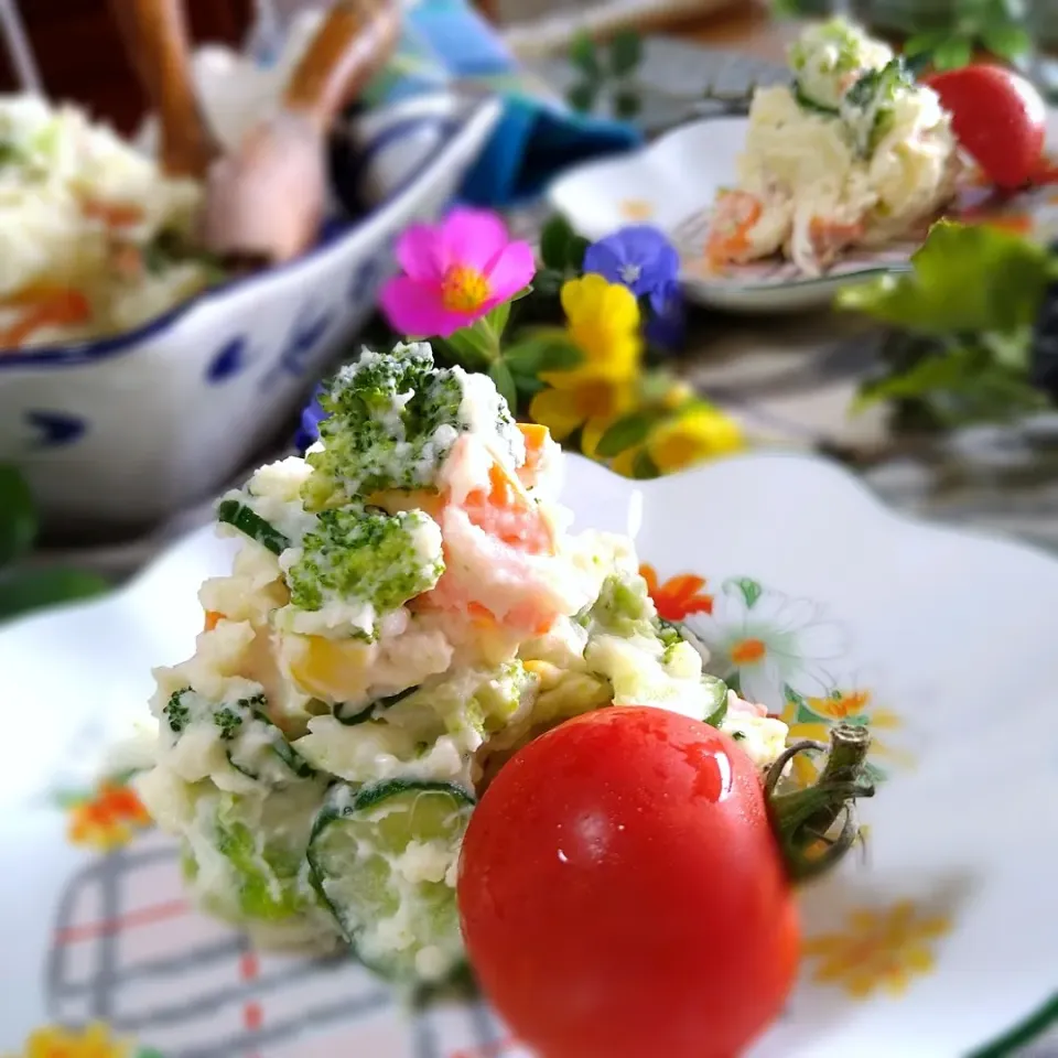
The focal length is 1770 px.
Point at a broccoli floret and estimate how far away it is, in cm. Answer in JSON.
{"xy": [392, 425], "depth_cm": 18.3}
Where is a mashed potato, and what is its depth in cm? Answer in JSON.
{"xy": [399, 666], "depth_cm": 18.6}
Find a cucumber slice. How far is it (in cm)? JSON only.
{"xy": [392, 874], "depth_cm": 19.0}
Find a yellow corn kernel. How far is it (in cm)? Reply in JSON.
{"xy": [330, 666], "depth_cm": 18.7}
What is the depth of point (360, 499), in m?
0.185
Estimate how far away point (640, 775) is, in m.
0.176
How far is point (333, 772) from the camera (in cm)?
19.2
